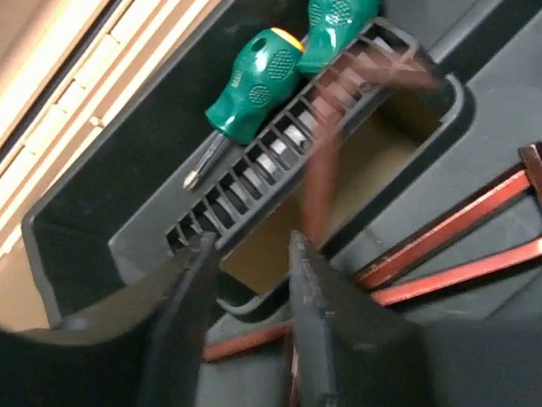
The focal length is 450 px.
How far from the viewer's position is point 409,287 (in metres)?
0.172

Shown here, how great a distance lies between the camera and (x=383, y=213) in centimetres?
19.4

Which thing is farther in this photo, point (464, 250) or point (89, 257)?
point (89, 257)

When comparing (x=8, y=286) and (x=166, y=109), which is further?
(x=8, y=286)

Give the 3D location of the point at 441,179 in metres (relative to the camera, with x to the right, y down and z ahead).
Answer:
(0.071, -0.010, 0.186)

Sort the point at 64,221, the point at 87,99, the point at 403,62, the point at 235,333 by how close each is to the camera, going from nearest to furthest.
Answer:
the point at 403,62 < the point at 235,333 < the point at 87,99 < the point at 64,221

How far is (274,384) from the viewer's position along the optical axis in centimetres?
19.4

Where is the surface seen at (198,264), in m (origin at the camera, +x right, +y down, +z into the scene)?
(-0.020, 0.017, 0.127)

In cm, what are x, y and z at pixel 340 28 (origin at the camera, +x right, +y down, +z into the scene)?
(3.3, -8.3, 21.1)

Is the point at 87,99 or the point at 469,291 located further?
the point at 87,99

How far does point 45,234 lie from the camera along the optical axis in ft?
0.817

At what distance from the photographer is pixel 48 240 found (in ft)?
0.812

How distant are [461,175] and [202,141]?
147 mm

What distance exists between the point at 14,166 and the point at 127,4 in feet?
0.368

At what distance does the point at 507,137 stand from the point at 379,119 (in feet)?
0.167

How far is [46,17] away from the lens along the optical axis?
240 mm

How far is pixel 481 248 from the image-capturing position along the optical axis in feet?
0.551

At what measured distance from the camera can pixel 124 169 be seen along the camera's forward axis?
0.836 feet

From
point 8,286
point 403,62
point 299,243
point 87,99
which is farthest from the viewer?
point 8,286

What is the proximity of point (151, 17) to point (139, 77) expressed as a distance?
0.031 meters

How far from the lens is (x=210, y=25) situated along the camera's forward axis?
0.225 meters

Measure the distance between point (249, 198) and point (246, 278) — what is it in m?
0.038

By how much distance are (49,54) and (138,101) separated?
0.176 feet
